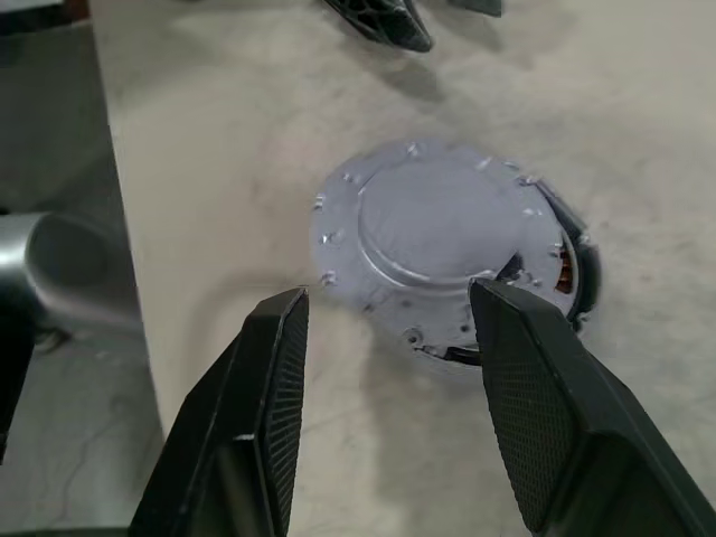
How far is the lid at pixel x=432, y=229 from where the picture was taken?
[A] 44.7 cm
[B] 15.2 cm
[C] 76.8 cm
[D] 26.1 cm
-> [B]
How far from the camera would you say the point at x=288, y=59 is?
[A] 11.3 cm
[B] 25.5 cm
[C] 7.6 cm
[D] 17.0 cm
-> [B]
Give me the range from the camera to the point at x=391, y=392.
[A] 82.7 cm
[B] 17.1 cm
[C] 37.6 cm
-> [B]
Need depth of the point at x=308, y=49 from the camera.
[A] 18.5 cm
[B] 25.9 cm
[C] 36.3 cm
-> [B]
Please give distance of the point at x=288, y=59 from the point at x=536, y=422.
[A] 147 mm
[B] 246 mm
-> [B]
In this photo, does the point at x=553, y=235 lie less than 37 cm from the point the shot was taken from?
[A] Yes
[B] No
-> [A]
